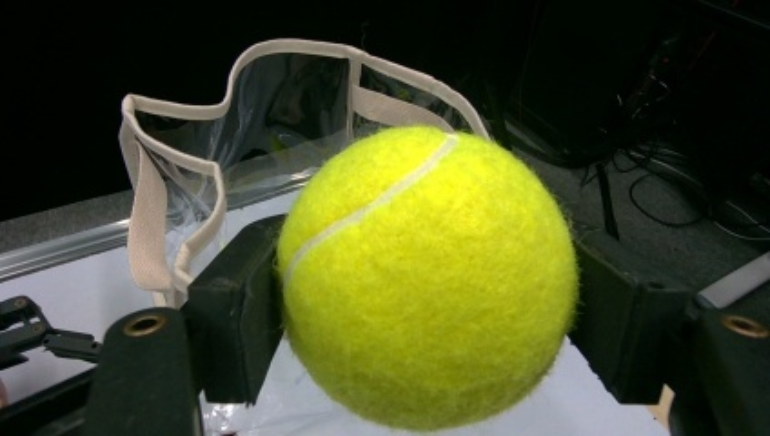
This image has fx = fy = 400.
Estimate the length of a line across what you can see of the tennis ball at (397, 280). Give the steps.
Real size ≈ 5.8 cm
Endpoints: (284, 297), (574, 254)
Size in the image = √((574 − 284)² + (297 − 254)²) = 293 px
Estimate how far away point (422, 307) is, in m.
0.066
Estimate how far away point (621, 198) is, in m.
1.490
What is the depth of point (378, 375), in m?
0.070
